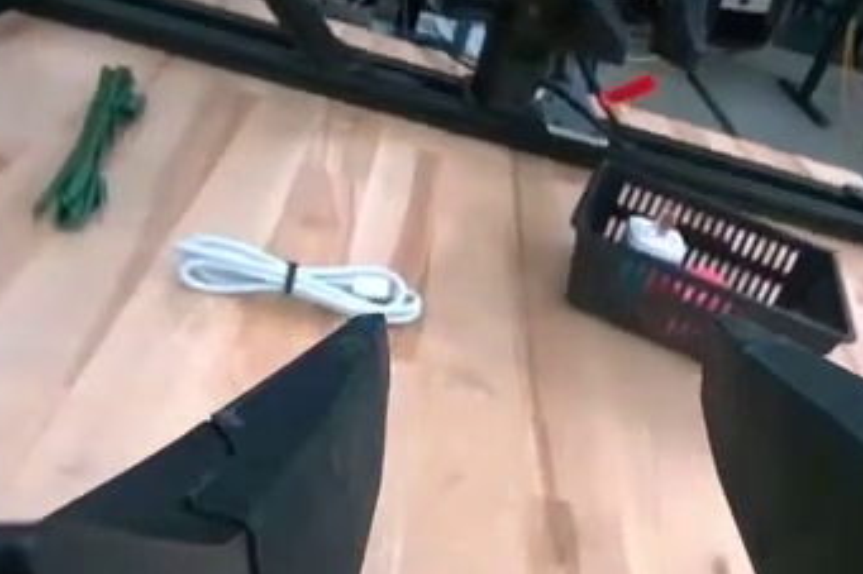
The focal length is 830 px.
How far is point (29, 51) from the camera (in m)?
0.530
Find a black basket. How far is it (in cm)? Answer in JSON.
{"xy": [649, 294], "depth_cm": 43.8}
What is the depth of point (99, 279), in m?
0.363
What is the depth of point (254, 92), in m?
0.577
